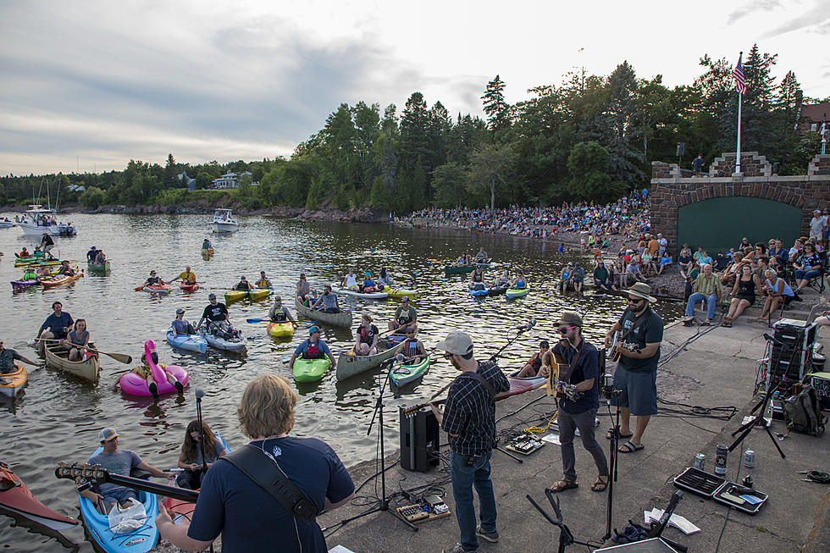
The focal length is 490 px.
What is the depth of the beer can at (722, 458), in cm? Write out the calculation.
Opposite edges: (723, 444), (719, 475)
Actual size ≈ 37.4 cm
Apparent size = sqrt((723 - 719)^2 + (475 - 444)^2) = 31 px
Distance from the camera = focal length * actual size / apparent size = 490 * 37.4 / 31 = 591.2 cm
